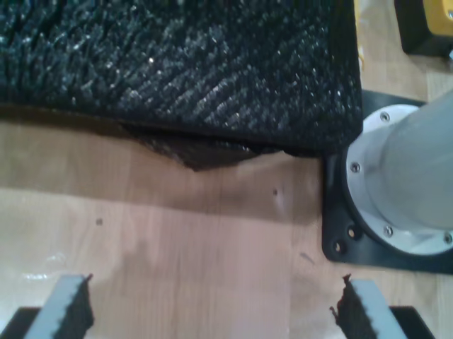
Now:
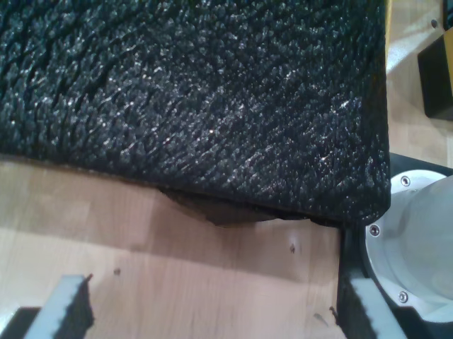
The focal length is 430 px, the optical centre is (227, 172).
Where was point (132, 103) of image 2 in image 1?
[88, 37]
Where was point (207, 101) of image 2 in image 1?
[166, 32]
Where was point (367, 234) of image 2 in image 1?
[348, 172]
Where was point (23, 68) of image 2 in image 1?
out of view
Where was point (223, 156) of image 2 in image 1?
[187, 87]
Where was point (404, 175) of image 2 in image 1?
[383, 111]
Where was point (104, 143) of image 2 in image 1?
[64, 80]
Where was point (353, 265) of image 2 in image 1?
[336, 206]
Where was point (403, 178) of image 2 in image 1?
[383, 114]
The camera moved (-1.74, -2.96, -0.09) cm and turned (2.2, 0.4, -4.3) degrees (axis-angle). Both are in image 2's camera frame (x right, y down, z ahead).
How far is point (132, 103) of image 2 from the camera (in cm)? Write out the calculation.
In image 1: (88, 37)
Lens distortion: small
Without the rotation = (88, 37) rotated by (-2.2, -0.4, 4.3) degrees = (96, 45)
Disparity in y = 45 − 103 = -58 px
Pixels from centre = 45 − 172 = -127 px
Depth = (focal length × move down − pixels from centre × move ahead) ÷ disparity = (430 × (-2.96) − (-127) × (-0.09)) ÷ (-58) = (-1272.8 − 11.43) ÷ (-58) = -1284.23 ÷ (-58) = 22.1 cm
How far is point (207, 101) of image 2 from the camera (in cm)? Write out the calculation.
In image 1: (166, 32)
Lens distortion: small
Without the rotation = (166, 32) rotated by (-2.2, -0.4, 4.3) degrees = (174, 46)
Disparity in y = 46 − 101 = -55 px
Pixels from centre = 46 − 172 = -126 px
Depth = (focal length × move down − pixels from centre × move ahead) ÷ disparity = (430 × (-2.96) − (-126) × (-0.09)) ÷ (-55) = (-1272.8 − 11.34) ÷ (-55) = -1284.14 ÷ (-55) = 23.3 cm
